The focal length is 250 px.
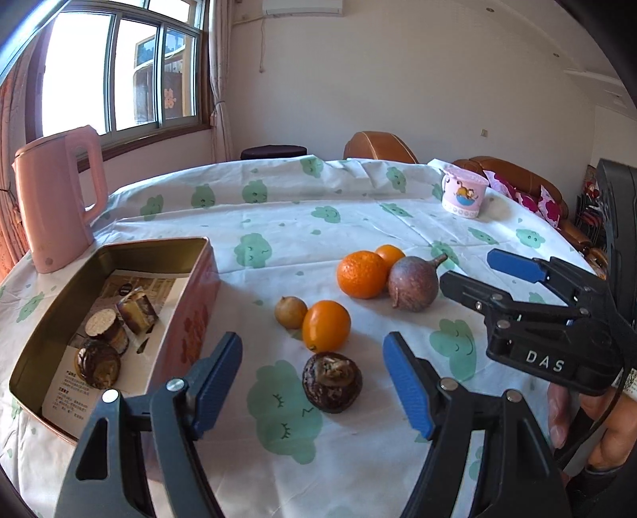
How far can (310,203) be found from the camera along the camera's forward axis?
1.323 ft

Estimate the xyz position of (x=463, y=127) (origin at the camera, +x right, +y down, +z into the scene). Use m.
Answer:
(1.679, -1.599, 1.943)

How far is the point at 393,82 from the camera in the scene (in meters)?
1.785

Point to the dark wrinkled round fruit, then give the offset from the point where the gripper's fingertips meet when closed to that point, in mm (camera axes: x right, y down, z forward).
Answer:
(332, 381), offset (12, 27, -1)

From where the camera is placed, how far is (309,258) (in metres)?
0.266

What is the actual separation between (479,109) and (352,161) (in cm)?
273.4

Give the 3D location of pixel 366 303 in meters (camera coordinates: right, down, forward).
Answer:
(0.049, 0.027, 0.214)

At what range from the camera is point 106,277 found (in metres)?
0.209

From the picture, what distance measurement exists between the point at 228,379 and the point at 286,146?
2.352 meters

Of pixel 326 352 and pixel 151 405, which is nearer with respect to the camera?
pixel 151 405

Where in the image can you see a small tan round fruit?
[290, 312]

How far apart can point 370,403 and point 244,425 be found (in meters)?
0.080

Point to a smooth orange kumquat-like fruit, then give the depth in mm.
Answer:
(325, 326), 159 mm

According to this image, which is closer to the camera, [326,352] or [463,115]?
[326,352]

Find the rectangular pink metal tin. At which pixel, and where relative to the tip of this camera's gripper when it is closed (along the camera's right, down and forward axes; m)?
(191, 314), offset (-0.084, -0.005, 0.023)

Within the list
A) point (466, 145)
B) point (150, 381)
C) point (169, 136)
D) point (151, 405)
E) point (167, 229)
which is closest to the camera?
point (151, 405)

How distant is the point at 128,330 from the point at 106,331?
40mm

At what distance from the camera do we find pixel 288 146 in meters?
2.081

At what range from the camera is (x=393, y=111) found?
1981 millimetres

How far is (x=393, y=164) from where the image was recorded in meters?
0.474

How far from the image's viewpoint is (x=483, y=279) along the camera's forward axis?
24.7 cm
